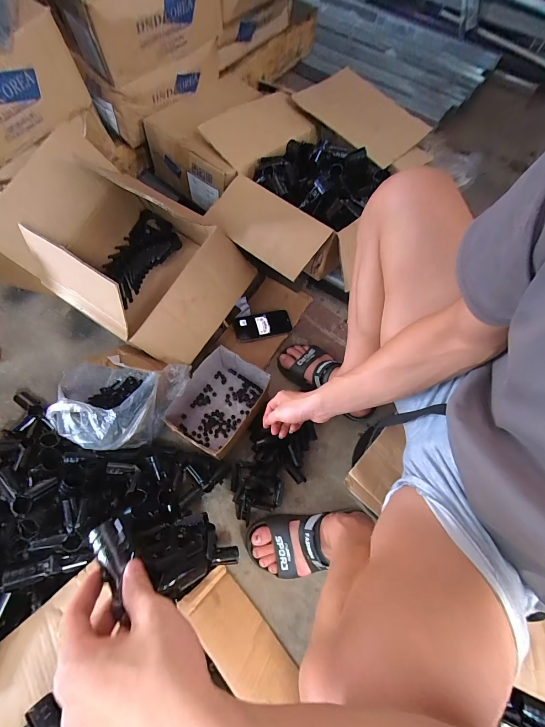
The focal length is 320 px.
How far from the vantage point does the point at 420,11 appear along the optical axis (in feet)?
4.43

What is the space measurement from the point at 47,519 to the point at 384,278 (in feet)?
2.31

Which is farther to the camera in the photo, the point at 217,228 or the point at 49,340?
the point at 49,340

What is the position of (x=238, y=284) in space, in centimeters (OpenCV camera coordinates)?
(-8.0, -17.9, 74.9)

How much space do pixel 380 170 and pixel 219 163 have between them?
0.38m

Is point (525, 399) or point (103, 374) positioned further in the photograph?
point (103, 374)

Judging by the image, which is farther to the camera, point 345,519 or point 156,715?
point 345,519

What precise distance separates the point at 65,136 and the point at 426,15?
1.49m

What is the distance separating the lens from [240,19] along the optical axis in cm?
88.0

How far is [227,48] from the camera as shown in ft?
3.24

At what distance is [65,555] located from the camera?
0.50 meters

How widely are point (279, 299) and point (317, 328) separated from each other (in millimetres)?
132

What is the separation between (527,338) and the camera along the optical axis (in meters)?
0.28

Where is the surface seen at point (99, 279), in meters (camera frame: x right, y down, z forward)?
(-0.314, -0.148, 0.571)

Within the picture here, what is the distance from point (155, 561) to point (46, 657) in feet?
0.61

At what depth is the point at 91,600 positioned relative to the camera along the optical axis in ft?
0.76

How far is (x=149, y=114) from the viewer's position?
859mm

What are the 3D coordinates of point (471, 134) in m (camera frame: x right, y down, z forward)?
(0.741, -0.848, 1.290)

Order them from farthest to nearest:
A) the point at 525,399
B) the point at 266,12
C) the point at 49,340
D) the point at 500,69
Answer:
the point at 500,69
the point at 266,12
the point at 49,340
the point at 525,399

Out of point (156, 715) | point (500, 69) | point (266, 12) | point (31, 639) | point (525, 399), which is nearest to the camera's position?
point (156, 715)

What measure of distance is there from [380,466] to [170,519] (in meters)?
0.41

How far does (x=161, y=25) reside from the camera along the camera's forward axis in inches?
29.91

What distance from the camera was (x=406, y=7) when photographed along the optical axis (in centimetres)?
135.0
